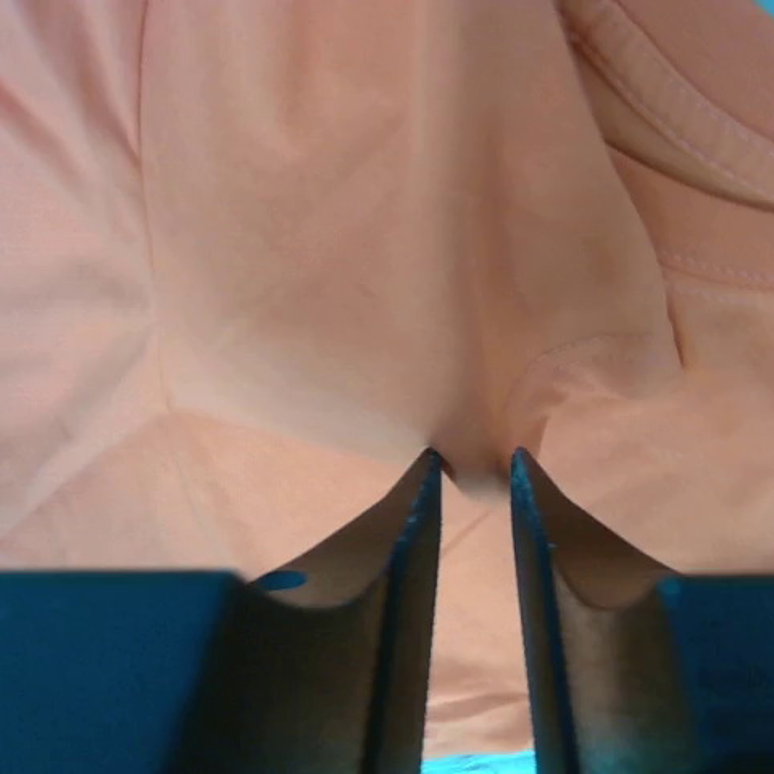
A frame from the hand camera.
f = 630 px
how much left or right till im lined up with the orange cloth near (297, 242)
In centimeters, please.
Answer:
left: 4.9 cm
Estimate the distance from the camera to the orange cloth. In centimeters, please.
Answer:
16.9 cm
